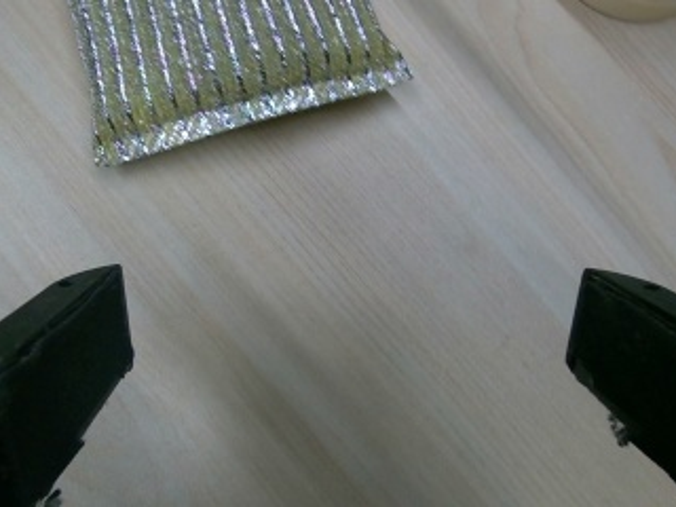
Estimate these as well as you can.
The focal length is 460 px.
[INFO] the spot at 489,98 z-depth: 15.6 cm
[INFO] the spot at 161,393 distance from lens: 13.0 cm
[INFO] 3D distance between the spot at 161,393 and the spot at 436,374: 8.2 cm
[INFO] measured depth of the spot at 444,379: 14.3 cm
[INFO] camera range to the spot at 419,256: 14.6 cm
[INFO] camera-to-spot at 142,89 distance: 13.5 cm
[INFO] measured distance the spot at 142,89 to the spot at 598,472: 18.3 cm
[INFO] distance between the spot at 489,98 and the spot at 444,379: 9.3 cm
